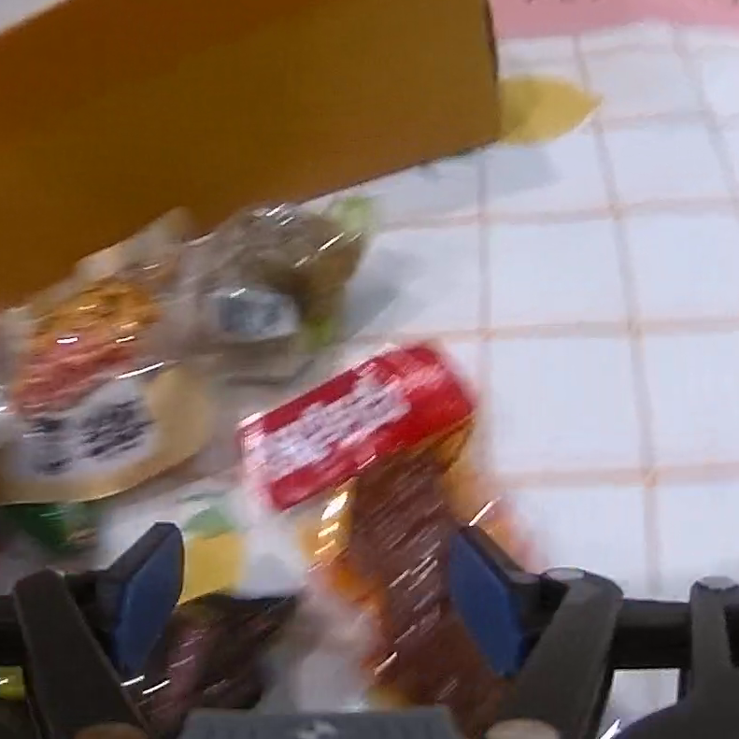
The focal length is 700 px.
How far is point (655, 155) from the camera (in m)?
0.232
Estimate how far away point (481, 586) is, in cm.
11.0
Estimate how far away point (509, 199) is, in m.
0.240
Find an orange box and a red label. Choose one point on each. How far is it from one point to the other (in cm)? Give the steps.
Orange box: pixel (244, 10), depth ≈ 19.1 cm
Red label: pixel (400, 398), depth ≈ 18.4 cm
Offset in the image plane ≈ 12.4 cm
Depth offset = 19.1 − 18.4 = 0.7 cm
Total distance = √(offset in the image plane² + depth offset²) = √(12.4² + 0.7²) = 12.4 cm
